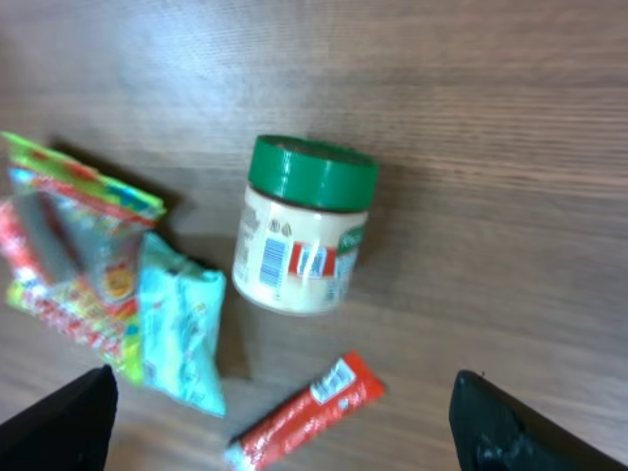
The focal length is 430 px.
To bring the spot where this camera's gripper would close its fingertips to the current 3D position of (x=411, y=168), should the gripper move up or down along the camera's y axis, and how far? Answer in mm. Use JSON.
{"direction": "up", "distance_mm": 73}

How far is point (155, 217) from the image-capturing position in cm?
28.6

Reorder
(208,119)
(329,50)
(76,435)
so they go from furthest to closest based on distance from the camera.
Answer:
1. (208,119)
2. (329,50)
3. (76,435)

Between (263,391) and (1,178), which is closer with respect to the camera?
(263,391)

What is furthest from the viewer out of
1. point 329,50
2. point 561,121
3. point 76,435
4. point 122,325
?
point 122,325

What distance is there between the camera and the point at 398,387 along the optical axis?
283 mm

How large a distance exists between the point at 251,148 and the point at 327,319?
4.86 inches

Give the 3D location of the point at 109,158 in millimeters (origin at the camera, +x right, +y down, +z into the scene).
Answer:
(-154, -58, 308)

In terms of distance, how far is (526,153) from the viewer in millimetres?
225

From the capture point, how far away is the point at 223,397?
33.3cm

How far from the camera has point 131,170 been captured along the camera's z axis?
0.30m

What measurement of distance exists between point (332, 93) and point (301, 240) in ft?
0.32

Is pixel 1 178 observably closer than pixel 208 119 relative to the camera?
No

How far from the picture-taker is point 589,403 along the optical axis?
0.25 metres

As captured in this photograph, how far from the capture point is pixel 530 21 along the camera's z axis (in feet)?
0.69

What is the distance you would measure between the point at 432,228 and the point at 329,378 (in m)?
0.12

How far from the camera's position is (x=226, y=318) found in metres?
0.31

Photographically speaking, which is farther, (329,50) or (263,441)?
(263,441)

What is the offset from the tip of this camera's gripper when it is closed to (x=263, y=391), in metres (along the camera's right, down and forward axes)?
(-0.031, 0.084, 0.224)

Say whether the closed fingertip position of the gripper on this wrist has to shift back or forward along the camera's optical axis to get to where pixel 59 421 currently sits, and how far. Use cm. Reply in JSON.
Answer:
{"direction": "back", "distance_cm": 2.6}

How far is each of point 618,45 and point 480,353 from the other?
172mm

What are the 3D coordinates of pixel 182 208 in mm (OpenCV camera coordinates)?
(-95, -19, 299)

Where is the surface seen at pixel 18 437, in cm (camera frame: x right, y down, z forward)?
(-4.4, 3.0, 5.9)

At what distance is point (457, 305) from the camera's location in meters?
0.26

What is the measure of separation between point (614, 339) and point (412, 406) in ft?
0.39

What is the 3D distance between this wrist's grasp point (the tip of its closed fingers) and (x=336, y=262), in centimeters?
12.2

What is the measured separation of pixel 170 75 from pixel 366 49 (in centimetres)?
13.0
